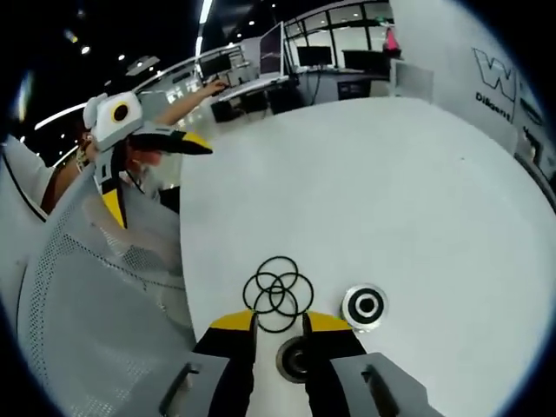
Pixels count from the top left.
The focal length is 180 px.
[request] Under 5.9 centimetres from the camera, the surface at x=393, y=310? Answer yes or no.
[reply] No.
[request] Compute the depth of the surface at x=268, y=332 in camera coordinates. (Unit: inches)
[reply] 5.7 inches.
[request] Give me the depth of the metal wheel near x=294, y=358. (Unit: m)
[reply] 0.111 metres.
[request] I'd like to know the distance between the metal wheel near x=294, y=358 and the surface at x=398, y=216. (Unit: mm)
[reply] 196 millimetres.
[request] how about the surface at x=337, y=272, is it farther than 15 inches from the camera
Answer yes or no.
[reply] No.
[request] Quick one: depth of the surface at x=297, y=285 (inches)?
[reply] 6.7 inches.
